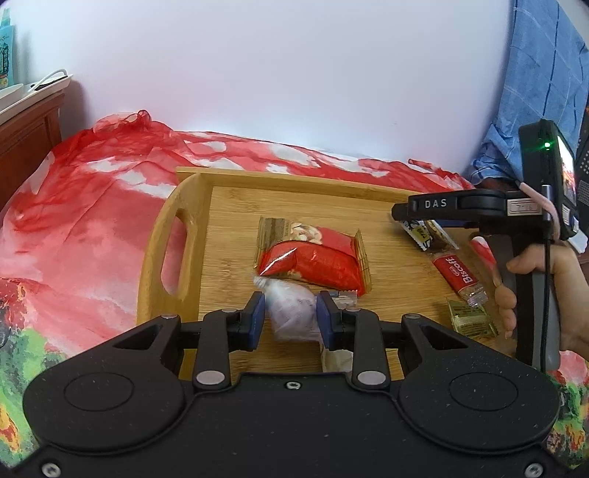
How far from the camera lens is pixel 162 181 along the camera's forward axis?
29.4cm

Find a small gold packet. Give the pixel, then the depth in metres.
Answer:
[471,318], 0.191 metres

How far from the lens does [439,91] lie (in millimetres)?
488

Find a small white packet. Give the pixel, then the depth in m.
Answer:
(291, 313), 0.140 m

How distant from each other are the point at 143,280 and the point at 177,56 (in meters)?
0.444

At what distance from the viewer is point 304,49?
0.421 metres

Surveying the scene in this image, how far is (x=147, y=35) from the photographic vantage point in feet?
1.151

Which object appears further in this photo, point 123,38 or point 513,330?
point 123,38

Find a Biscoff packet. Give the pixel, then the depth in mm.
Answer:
(458,274), 240 mm

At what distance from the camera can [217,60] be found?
0.414 meters

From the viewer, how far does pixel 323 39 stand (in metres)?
0.411

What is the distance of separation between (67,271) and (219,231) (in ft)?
0.486

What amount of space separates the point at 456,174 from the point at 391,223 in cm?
45.3

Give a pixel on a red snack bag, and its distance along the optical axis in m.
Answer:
(313,261), 0.188 m

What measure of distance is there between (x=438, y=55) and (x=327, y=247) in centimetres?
53.5

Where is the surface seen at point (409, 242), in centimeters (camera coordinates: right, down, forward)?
(12.7, 1.2, 28.1)

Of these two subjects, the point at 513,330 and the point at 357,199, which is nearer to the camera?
the point at 513,330

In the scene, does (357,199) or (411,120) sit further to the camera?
(411,120)

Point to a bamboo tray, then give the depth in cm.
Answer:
(236, 206), 27.0 cm

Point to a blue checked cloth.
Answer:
(545,74)

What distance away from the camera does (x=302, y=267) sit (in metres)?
0.186

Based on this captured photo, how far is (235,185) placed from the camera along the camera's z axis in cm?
29.5

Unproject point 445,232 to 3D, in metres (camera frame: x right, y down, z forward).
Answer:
(0.188, 0.001, 0.302)
